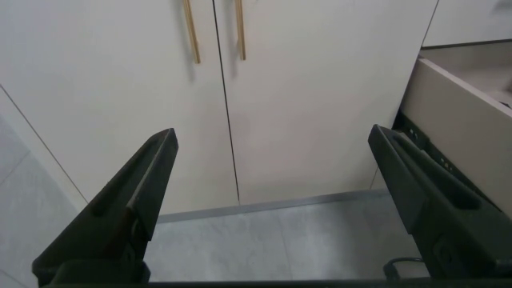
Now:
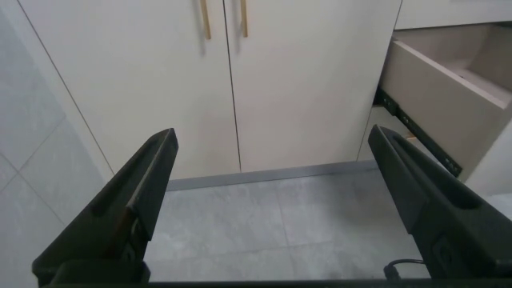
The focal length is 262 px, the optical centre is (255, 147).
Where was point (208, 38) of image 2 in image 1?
[197, 63]
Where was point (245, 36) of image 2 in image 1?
[242, 59]
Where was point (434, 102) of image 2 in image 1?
[477, 141]
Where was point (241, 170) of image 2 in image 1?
[239, 203]
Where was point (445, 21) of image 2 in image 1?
[484, 36]
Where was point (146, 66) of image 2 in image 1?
[121, 95]
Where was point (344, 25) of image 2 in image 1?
[364, 43]
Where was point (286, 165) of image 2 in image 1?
[290, 195]
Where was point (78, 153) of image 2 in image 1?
[46, 194]
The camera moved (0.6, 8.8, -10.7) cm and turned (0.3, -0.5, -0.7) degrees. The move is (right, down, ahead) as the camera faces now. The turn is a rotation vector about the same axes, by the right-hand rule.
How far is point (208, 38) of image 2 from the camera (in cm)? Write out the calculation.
Same point in image 1: (197, 63)
Lens distortion: small
Without the rotation = (197, 63) rotated by (-0.3, 0.5, 0.7) degrees = (201, 64)
Disparity in y = 64 - 38 = 26 px
Pixels from centre = 64 - 147 = -83 px
Depth = (focal length * move down - pixels from centre * move ahead) / disparity = (262 * 8.8 - (-83) * (-10.7)) / 26 = (2305.6 - 888.1) / 26 = 1417.5 / 26 = 54.5 cm
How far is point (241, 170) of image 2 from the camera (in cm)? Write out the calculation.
Same point in image 1: (239, 203)
Lens distortion: small
Without the rotation = (239, 203) rotated by (-0.3, 0.5, 0.7) degrees = (241, 204)
Disparity in y = 204 - 170 = 34 px
Pixels from centre = 204 - 147 = 57 px
Depth = (focal length * move down - pixels from centre * move ahead) / disparity = (262 * 8.8 - 57 * (-10.7)) / 34 = (2305.6 - (-609.9)) / 34 = 2915.5 / 34 = 85.8 cm
